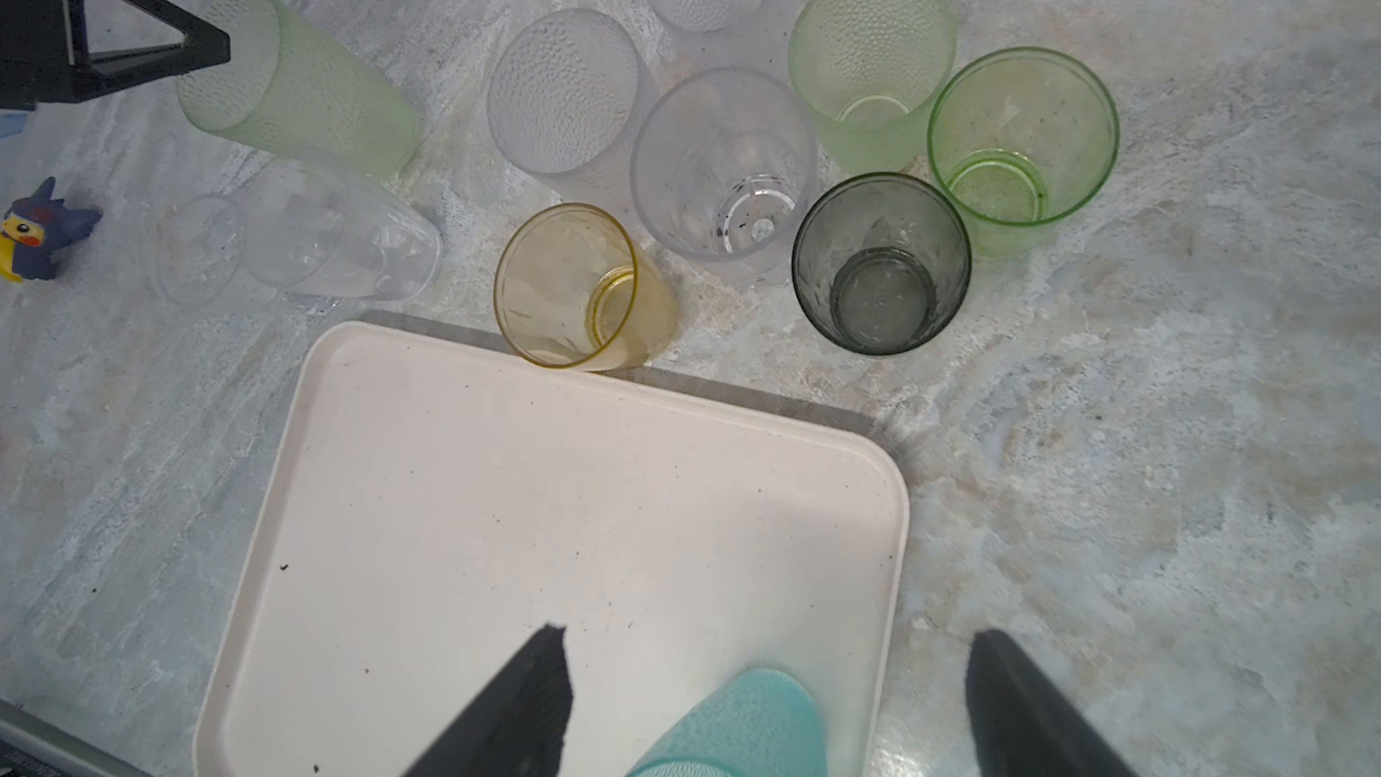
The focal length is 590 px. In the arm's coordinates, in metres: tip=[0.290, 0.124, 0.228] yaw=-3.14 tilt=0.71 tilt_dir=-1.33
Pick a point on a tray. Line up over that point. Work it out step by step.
Tray: pixel (491, 496)
Going straight down, the gripper lands at: (850, 526)
Error right in the picture ≈ -0.208 m
Error up in the picture ≈ 0.013 m
Picture right, in the arm's axes = (cos(yaw), sin(yaw)) = (cos(-3.14), sin(-3.14)) = (-1.000, -0.002)
Picture up, in the arm's axes = (-sin(yaw), cos(yaw)) = (0.002, -1.000)
Move = error right × picture right + error up × picture up = -0.208 × (-1.000, -0.002) + 0.013 × (0.002, -1.000) = (0.208, -0.013) m
Goal = tip + move = (0.290, 0.124) + (0.208, -0.013) = (0.498, 0.111) m
Distance to move = √(0.208² + (-0.013)²) = 0.208 m
Lined up before the move (within 0.02 m)? 0.208 ≥ 0.02, so no
